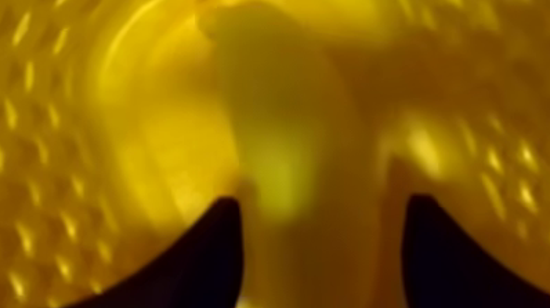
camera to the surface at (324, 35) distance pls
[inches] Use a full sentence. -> Relative to the camera, the surface at (324, 35) sits at a depth of 8.3 inches.
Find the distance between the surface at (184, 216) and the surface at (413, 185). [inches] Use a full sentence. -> In the real scene, the surface at (184, 216) and the surface at (413, 185) are separated by 3.6 inches, point to point.
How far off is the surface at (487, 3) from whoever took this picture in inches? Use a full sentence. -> The distance from the camera to the surface at (487, 3) is 5.6 inches.
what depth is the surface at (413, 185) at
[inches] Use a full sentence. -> The picture puts the surface at (413, 185) at a depth of 8.1 inches.
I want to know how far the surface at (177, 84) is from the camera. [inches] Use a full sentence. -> The camera sees the surface at (177, 84) at a depth of 8.6 inches.
